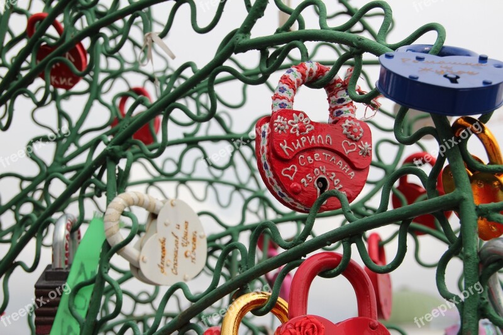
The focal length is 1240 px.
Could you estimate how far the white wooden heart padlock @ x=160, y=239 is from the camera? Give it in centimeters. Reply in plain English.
Relative to the camera, the white wooden heart padlock @ x=160, y=239 sits at a depth of 101.0 centimeters.
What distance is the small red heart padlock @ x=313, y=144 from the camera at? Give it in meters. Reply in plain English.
From where the picture was taken, the small red heart padlock @ x=313, y=144 is about 0.812 meters away.
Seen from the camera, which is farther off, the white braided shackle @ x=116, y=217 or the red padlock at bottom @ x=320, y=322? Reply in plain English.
Of the white braided shackle @ x=116, y=217 and the red padlock at bottom @ x=320, y=322, the camera is farther from the white braided shackle.
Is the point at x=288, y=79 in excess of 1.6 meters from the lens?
no
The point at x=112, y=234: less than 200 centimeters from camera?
yes
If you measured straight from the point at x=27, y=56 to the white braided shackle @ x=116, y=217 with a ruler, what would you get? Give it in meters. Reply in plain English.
distance from the point at x=27, y=56 to the white braided shackle @ x=116, y=217 is roughly 0.312 meters
